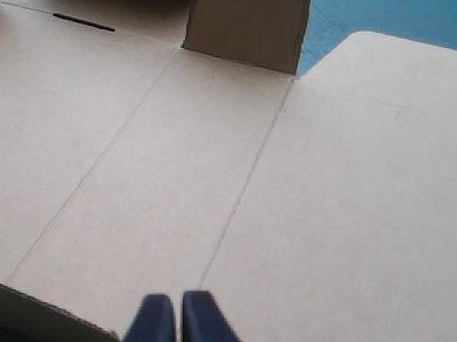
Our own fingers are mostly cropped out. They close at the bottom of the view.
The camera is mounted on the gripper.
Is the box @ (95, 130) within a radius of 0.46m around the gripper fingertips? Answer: yes
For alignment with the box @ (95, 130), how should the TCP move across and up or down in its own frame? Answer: left 0.054m / down 0.038m
